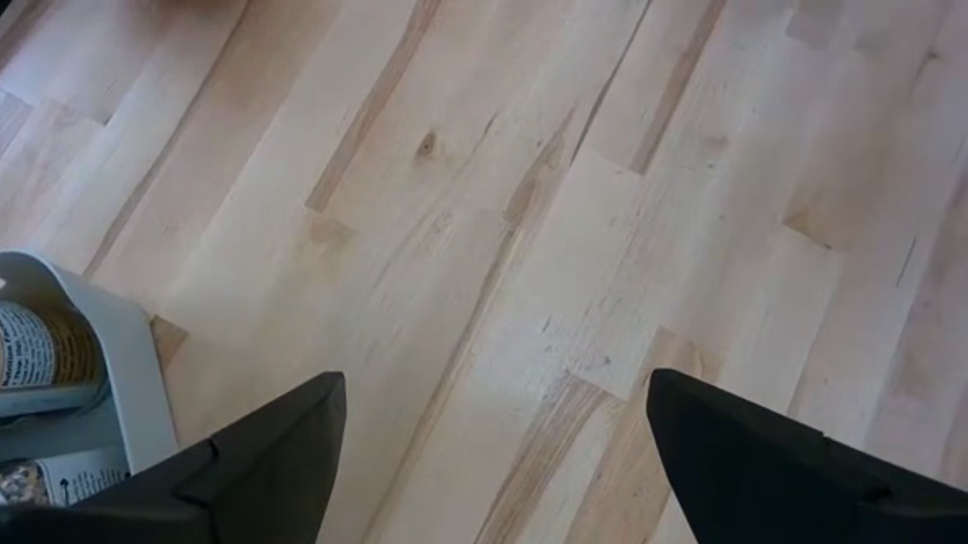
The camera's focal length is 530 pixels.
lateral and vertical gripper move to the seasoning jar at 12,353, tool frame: left: 0.192 metres / down: 0.040 metres
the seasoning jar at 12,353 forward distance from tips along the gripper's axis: 0.099 metres
